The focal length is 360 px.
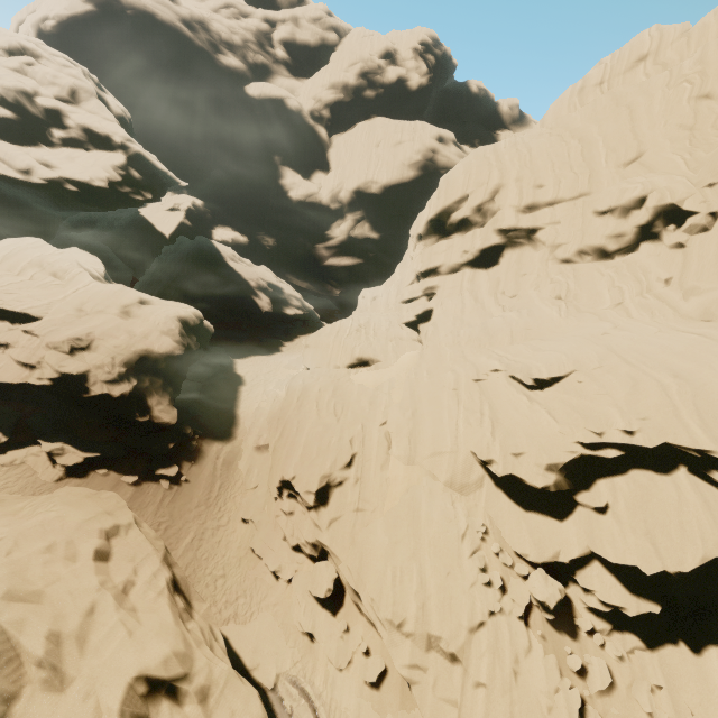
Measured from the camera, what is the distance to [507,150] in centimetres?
3133

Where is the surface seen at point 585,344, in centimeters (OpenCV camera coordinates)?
(1146, -71, 1820)

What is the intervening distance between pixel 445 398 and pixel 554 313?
31.3 ft

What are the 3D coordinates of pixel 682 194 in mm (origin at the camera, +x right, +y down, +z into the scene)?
(18228, -9256, 20219)

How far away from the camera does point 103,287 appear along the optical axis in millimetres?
24406

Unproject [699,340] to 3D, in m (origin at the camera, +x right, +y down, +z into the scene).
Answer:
(14.83, -0.81, 15.63)

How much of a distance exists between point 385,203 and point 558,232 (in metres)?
52.0

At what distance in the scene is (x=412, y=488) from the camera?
54.1 feet

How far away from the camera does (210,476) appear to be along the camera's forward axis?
20734 millimetres

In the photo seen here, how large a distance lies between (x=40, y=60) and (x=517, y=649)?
204 feet

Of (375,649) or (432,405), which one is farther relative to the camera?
(432,405)

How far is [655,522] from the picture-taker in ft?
40.9

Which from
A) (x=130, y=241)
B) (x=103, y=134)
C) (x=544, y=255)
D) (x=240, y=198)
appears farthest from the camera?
(x=240, y=198)

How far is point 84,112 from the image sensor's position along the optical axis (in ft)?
120

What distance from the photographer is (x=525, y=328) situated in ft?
75.5

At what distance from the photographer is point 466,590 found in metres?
13.4

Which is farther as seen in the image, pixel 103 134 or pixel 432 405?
pixel 103 134

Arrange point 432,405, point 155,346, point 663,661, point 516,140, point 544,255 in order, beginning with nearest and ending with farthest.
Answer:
1. point 663,661
2. point 432,405
3. point 155,346
4. point 544,255
5. point 516,140

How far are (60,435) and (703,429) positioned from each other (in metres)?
28.0

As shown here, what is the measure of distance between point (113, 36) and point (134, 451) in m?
90.8

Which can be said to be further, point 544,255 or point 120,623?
point 544,255

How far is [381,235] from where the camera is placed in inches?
2844

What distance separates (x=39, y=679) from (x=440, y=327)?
1077 inches
